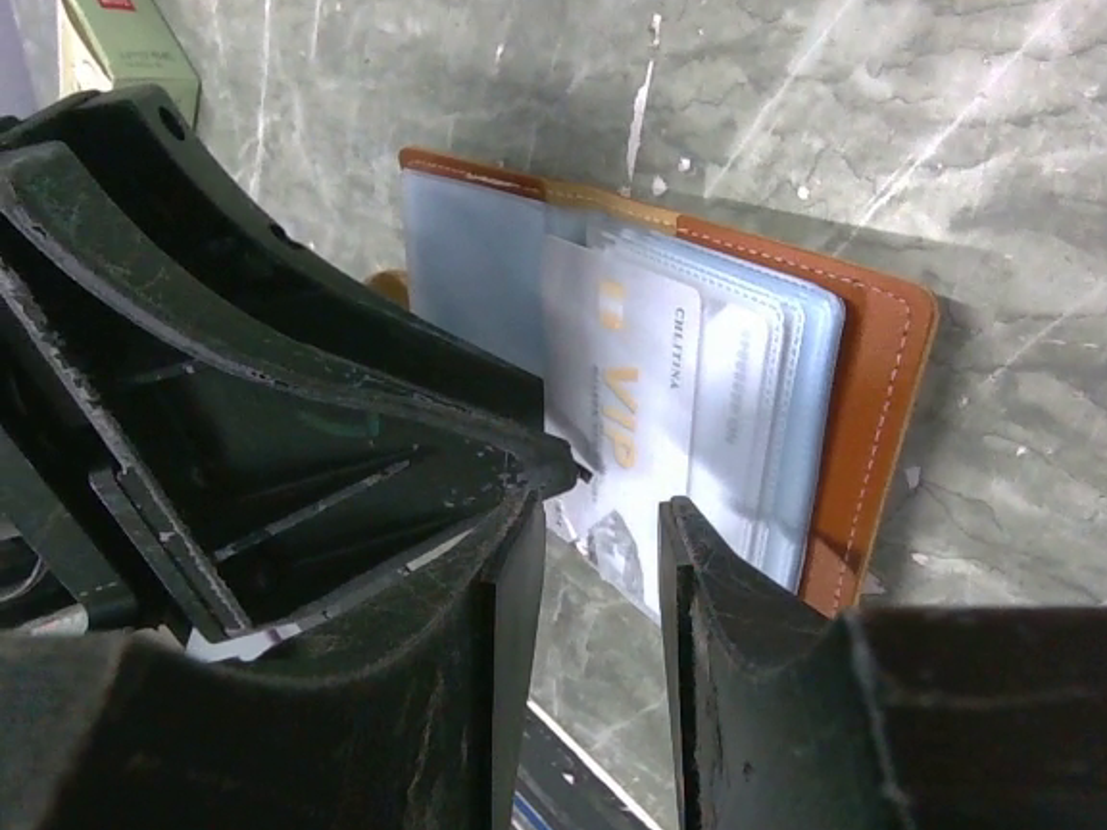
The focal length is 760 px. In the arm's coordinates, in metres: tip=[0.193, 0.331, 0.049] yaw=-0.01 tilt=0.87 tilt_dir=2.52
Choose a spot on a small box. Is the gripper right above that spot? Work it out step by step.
Small box: at (118, 41)
Where the gripper would land: (697, 457)
Error right in the image ≈ -0.282 m
Error up in the image ≈ 0.088 m
Image right, in the arm's axes = (cos(yaw), sin(yaw)) = (cos(-0.01), sin(-0.01)) = (1.000, -0.010)
Image up, in the arm's axes = (-sin(yaw), cos(yaw)) = (0.010, 1.000)
Move = error right × image right + error up × image up = -0.282 × (1.000, -0.010) + 0.088 × (0.010, 1.000) = (-0.281, 0.091) m
New position = tip + move = (0.193, 0.331) + (-0.281, 0.091) = (-0.088, 0.422) m
Distance to move = √((-0.281)² + 0.091²) = 0.295 m
Lined up (within 0.02 m)? 0.295 ≥ 0.02, so no
